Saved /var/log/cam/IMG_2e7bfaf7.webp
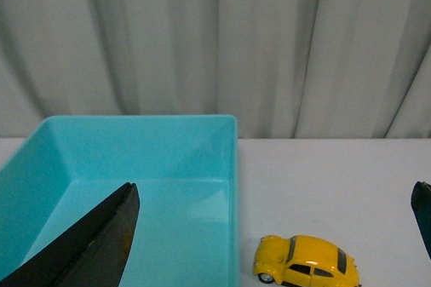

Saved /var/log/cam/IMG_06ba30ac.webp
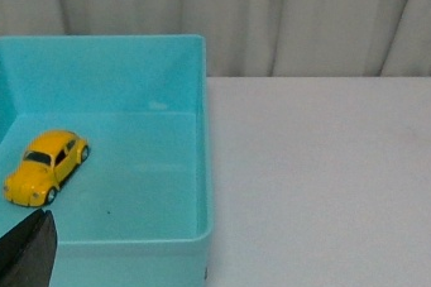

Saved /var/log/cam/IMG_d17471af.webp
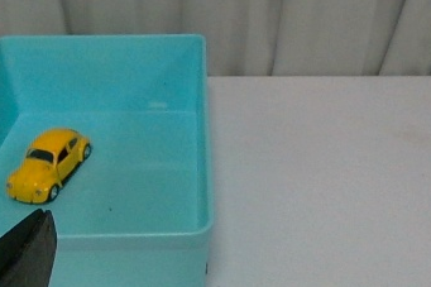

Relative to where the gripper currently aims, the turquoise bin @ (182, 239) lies 2.2 centimetres to the left and 14.7 centimetres down.
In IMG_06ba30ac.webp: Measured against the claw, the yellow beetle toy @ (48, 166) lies left.
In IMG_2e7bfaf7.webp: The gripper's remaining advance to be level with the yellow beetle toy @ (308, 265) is 13.3 centimetres.
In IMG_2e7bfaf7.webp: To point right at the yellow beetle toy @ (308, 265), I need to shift 5.8 centimetres to the right and 22.1 centimetres down.
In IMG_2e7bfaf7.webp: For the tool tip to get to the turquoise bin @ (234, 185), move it 1.4 centimetres to the left, 15.2 centimetres down and 16.9 centimetres forward.
